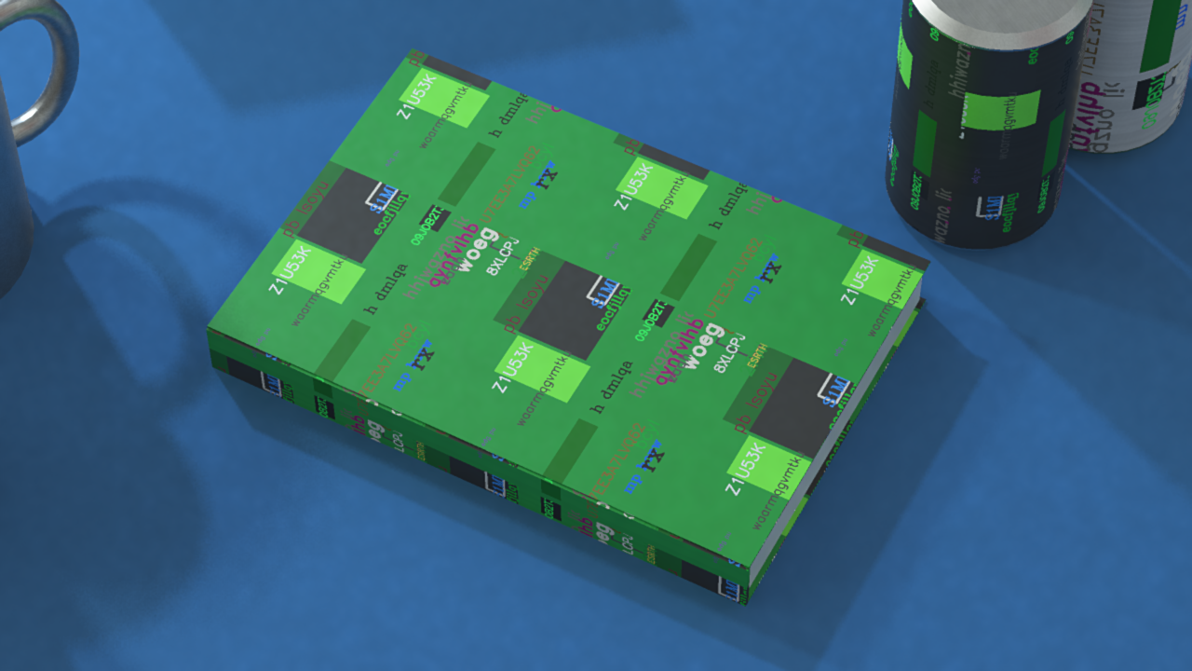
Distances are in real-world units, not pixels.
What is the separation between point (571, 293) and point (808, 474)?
10.9cm

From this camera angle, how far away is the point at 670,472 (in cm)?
117.4

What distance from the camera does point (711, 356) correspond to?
1202 mm

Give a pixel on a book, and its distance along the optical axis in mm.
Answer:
(573, 321), 1211 mm

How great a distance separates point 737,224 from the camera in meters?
1.237

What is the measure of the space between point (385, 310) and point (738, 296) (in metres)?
0.127

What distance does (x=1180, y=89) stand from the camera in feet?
4.176

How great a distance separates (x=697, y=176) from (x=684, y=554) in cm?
15.9

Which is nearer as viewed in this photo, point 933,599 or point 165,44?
point 933,599

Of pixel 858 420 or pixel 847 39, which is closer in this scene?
pixel 858 420

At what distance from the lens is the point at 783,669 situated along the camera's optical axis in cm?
115.6

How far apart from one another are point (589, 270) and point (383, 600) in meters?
0.145

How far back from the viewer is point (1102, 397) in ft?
4.005

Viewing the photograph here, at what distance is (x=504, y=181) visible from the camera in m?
1.249

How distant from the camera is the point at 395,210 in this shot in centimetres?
124.1

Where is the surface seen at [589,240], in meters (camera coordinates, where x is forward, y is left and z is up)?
(1.233, 0.003, 0.034)

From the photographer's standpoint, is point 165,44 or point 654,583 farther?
point 165,44

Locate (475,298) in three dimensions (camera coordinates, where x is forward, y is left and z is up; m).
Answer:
(1.218, 0.043, 0.013)
